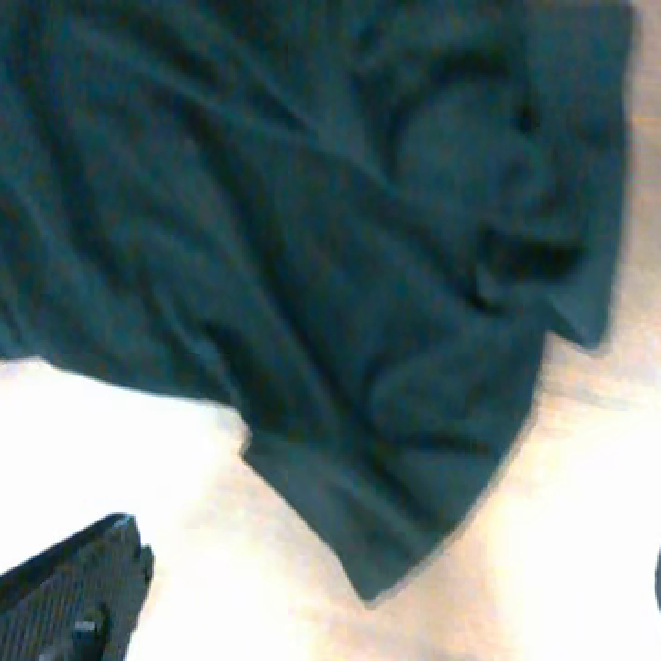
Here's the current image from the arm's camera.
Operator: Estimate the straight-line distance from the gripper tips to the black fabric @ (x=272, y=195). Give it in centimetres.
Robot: 33.9 centimetres
